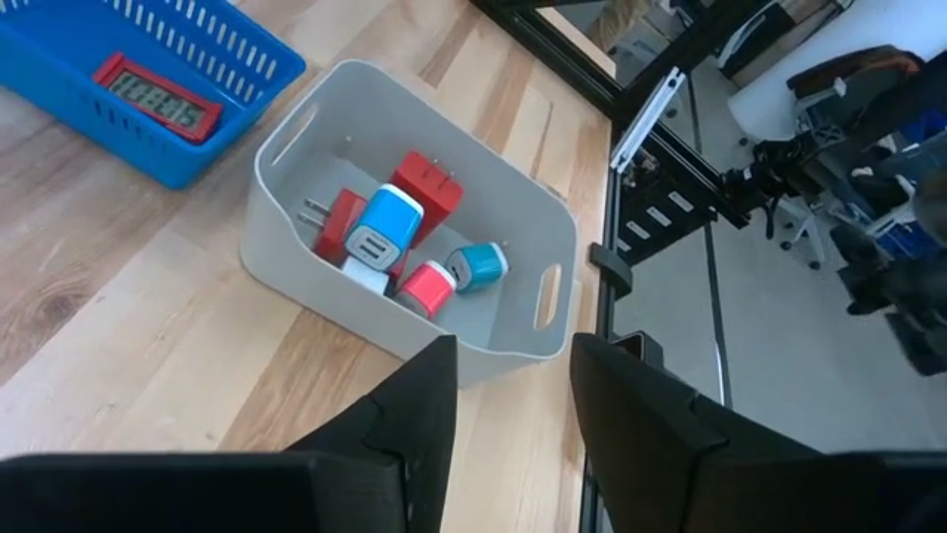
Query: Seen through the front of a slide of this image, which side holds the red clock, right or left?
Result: Left
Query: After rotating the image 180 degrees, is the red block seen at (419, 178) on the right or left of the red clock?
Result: Left
